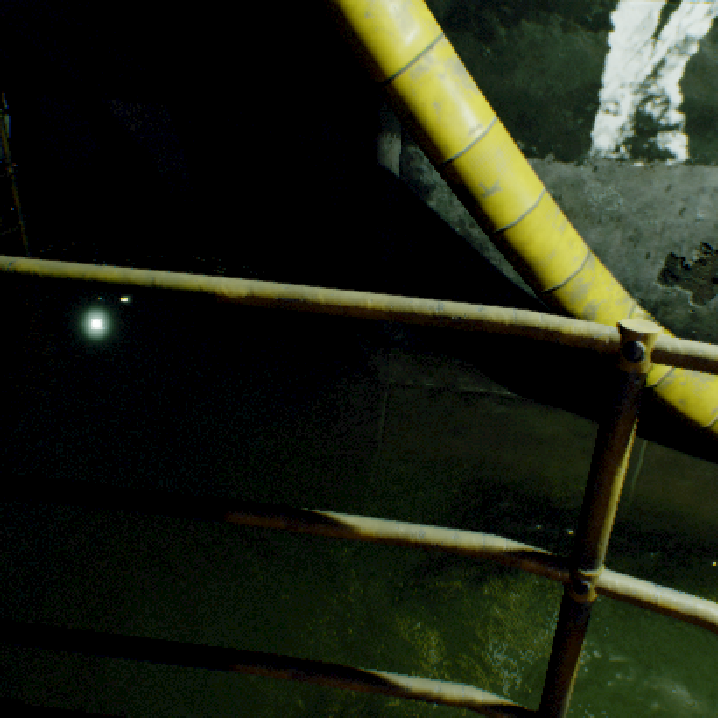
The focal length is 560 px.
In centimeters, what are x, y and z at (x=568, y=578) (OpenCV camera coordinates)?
(42, 43, 108)

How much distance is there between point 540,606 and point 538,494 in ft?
2.60

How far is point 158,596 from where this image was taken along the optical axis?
10.7 ft

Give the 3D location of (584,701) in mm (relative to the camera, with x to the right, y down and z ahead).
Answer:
(1080, 1621, 2599)

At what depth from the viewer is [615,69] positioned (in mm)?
3275

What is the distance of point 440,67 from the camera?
2.59 meters

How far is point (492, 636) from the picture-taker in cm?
294

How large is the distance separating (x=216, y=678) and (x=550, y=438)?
2.56m

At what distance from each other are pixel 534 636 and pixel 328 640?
1078 mm

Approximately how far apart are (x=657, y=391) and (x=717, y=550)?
3.35ft

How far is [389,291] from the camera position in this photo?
434 centimetres

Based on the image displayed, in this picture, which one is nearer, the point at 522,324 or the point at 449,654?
the point at 522,324

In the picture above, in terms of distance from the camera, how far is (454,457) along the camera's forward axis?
13.2ft

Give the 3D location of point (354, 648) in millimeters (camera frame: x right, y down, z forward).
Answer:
(4, 1452, 2918)

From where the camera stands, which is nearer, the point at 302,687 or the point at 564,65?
the point at 302,687

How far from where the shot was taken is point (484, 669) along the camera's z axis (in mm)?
2773

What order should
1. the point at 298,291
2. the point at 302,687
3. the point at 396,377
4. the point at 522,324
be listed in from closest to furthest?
the point at 522,324
the point at 298,291
the point at 302,687
the point at 396,377

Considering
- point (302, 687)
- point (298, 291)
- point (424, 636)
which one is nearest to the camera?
point (298, 291)

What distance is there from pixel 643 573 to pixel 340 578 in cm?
176

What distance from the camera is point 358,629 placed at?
3018mm

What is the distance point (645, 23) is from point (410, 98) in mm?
1711

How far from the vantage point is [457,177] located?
289 centimetres

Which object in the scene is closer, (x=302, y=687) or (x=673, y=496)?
(x=302, y=687)
